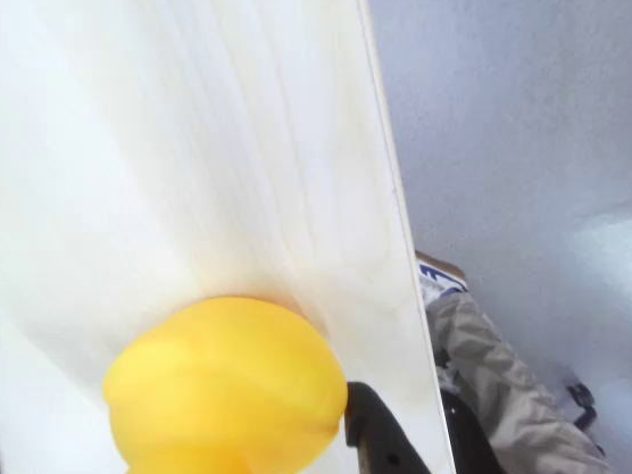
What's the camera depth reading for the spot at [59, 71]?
10.2cm
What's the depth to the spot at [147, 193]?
11.4cm
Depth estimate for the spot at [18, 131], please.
10.5cm
